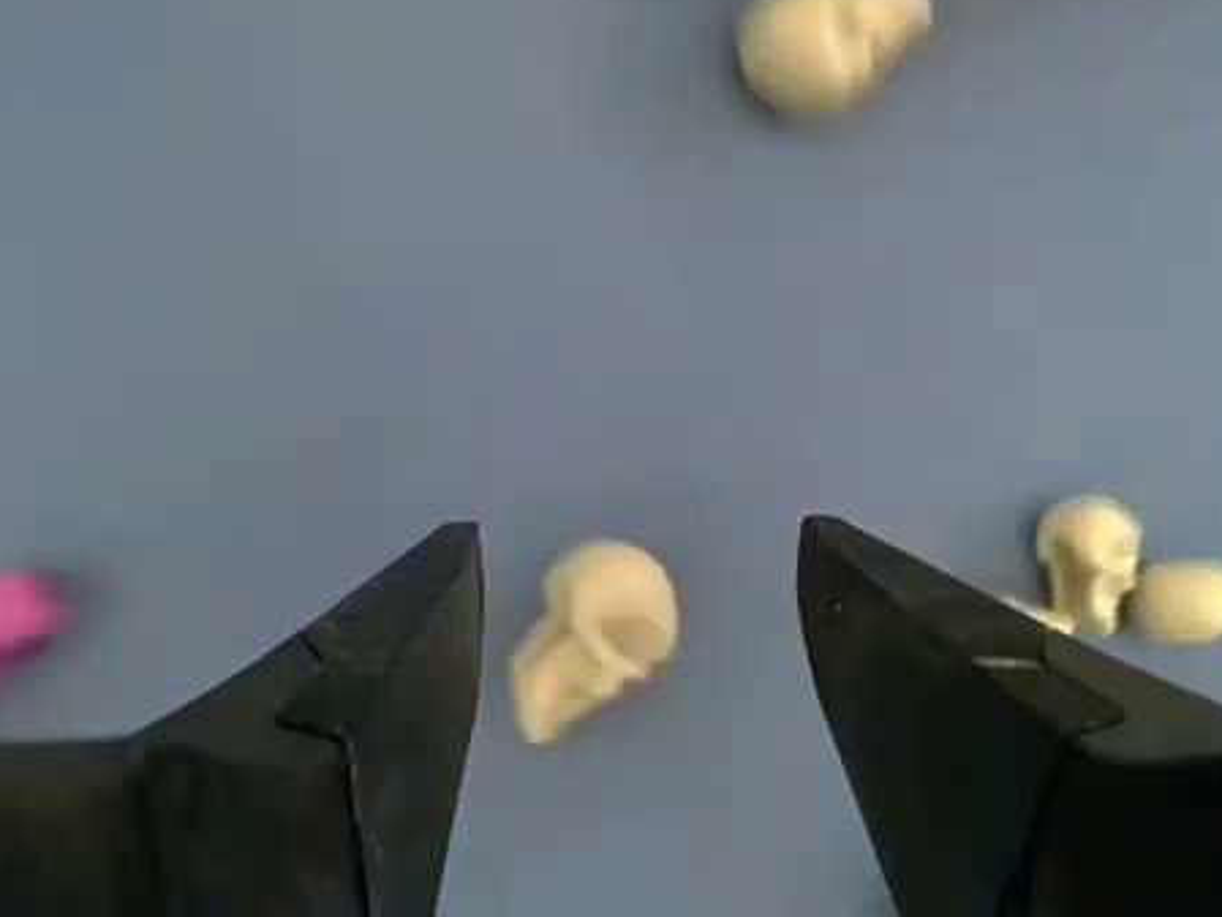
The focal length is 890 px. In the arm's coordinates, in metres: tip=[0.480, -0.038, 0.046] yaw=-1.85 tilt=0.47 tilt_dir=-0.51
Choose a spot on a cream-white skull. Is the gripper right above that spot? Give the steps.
Cream-white skull: at (602, 635)
Where the gripper would land: (590, 557)
Offset right in the picture ≈ 0.001 m
Offset up in the picture ≈ -0.012 m
Picture right, in the arm's axes = (cos(yaw), sin(yaw)) = (cos(-1.85), sin(-1.85)) = (-0.276, -0.961)
Picture up, in the arm's axes = (-sin(yaw), cos(yaw)) = (0.961, -0.276)
Move = offset right · picture right + offset up · picture up = 0.001 · (-0.276, -0.961) + (-0.012) · (0.961, -0.276) = (-0.012, 0.002) m
Goal = tip + move = (0.480, -0.038) + (-0.012, 0.002) = (0.468, -0.036) m
Length of the move = √((-0.012)² + 0.002²) = 0.012 m
Lined up (within 0.02 m)? 0.012 < 0.02, so yes
